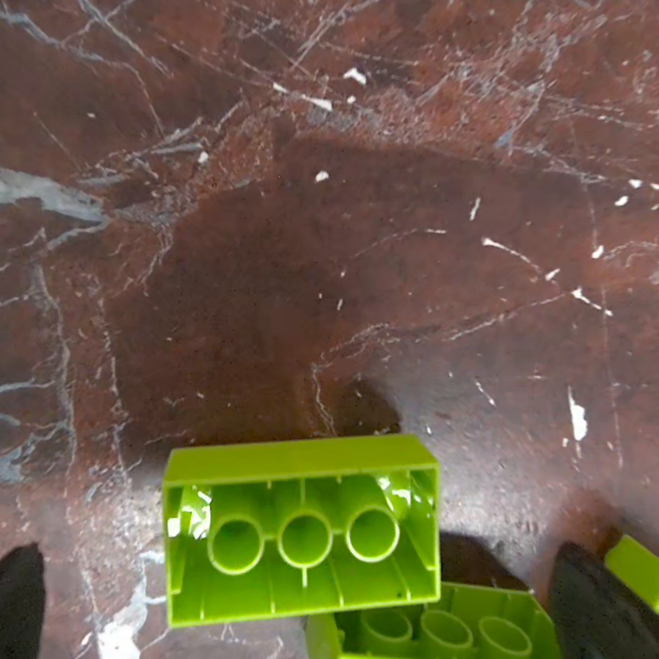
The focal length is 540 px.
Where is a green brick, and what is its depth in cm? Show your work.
Location: (300, 526)
Opposite edges: (166, 538), (437, 519)
Size in the image = √((437 - 166)² + (538 - 519)²) = 272 px
True size ≈ 6.3 cm
Distance from the camera = focal length × true size / size in the image = 540 × 6.3 / 272 = 12.5 cm
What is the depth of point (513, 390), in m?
0.151
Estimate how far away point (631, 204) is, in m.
0.151
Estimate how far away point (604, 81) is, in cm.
14.7
